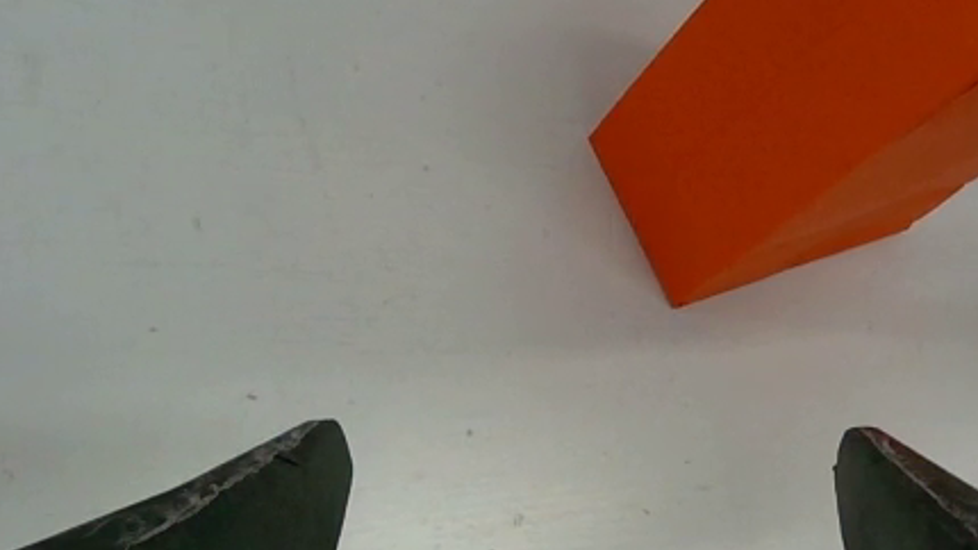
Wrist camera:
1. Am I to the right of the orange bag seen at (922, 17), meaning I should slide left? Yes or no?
No
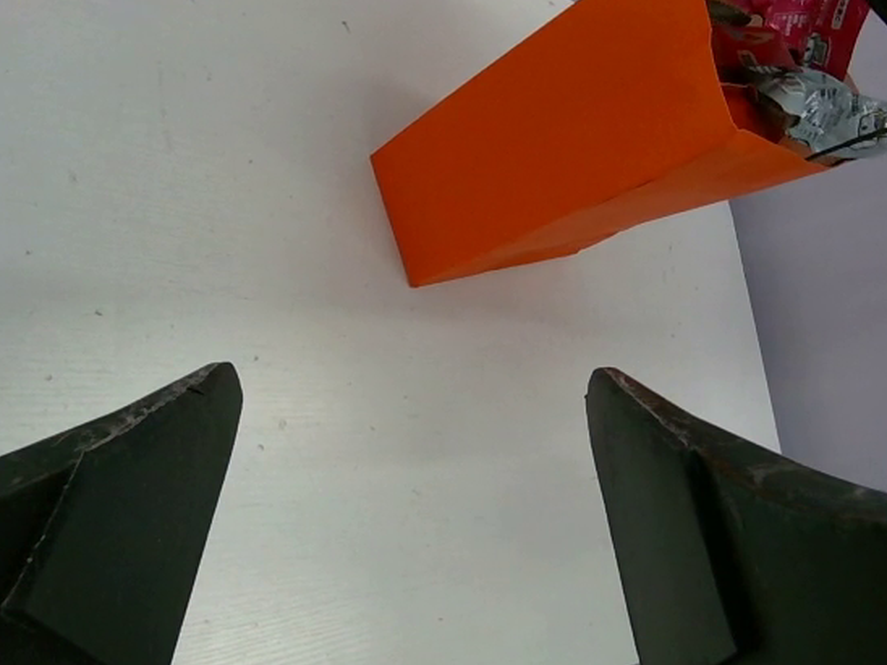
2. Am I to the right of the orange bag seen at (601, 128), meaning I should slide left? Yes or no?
No
